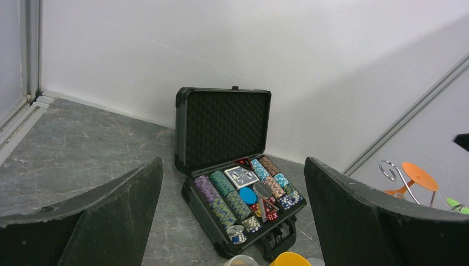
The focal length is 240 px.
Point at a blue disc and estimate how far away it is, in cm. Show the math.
Position in the image: (246, 193)
Edge pixels: (241, 188), (255, 202)
Span in pixels = sqrt((255 - 241)^2 + (202 - 188)^2) = 20 px
Actual span ≈ 5.1 cm
Depth = focal length * actual span / span in pixels = 240 * 5.1 / 20 = 61.2 cm
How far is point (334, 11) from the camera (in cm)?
66.0
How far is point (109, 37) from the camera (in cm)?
60.7
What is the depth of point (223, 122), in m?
0.66
